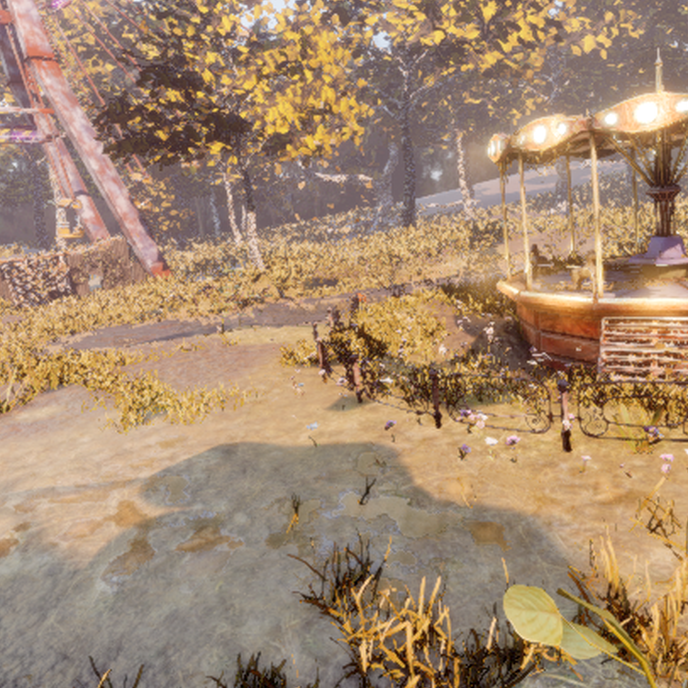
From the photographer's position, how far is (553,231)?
3239cm

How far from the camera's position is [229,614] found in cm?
558

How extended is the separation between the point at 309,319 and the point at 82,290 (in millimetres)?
21321

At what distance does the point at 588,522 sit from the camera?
6.41 metres

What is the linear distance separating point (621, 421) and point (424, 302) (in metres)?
8.70

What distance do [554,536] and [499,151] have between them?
30.7 ft

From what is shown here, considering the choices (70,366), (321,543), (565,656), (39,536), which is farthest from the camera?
(70,366)

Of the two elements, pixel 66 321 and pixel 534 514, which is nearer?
pixel 534 514

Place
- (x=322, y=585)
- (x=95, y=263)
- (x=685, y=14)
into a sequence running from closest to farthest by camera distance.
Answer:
(x=322, y=585) < (x=95, y=263) < (x=685, y=14)

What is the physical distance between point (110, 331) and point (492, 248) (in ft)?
70.5

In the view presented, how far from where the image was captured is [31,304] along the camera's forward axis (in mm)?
31990

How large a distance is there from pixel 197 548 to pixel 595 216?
9.28 meters

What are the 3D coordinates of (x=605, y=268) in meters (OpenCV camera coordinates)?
(7.08, -2.11, 14.72)

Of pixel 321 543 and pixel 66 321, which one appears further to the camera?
pixel 66 321

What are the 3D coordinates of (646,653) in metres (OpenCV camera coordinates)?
(2.36, 2.38, 4.62)

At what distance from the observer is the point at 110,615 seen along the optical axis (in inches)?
227

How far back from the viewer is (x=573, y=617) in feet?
15.7

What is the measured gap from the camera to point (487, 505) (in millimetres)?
6945

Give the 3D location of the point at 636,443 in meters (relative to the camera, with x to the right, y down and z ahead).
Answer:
(4.20, 1.37, 8.14)

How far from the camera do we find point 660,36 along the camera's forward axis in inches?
2075

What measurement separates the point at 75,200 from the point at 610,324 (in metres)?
35.8

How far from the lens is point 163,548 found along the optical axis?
268 inches
